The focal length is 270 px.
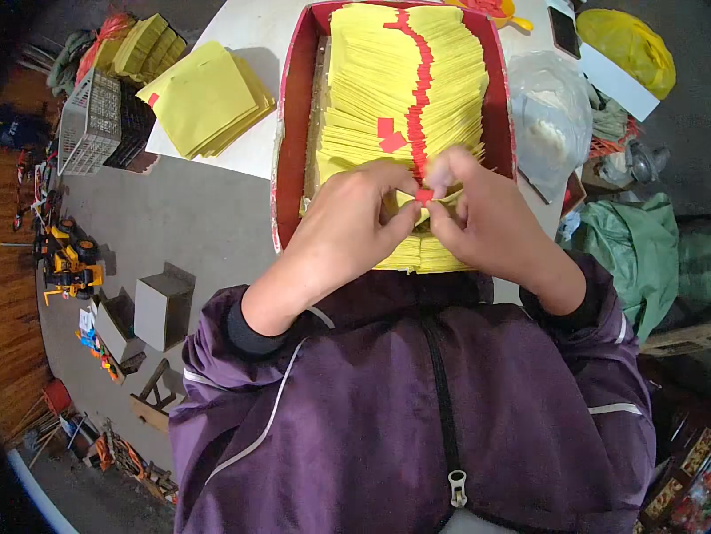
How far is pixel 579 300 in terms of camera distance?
0.631 feet

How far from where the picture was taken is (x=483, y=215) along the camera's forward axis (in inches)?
7.46

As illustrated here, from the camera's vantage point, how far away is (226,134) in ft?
1.123

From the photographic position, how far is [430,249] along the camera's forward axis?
0.862 feet

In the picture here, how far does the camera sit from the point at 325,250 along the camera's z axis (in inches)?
7.48

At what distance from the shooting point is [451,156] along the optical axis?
190 millimetres

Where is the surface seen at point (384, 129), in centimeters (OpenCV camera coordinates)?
(2.7, -13.8, 24.9)

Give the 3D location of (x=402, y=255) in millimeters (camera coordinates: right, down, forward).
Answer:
(46, -11, 265)

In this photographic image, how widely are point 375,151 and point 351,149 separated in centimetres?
2.5

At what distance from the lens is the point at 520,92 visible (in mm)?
340

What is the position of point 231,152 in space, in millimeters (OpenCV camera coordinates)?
(-208, -185, 389)

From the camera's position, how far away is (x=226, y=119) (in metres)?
0.311

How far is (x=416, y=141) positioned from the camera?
0.829 ft

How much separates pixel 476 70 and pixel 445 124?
0.301 feet
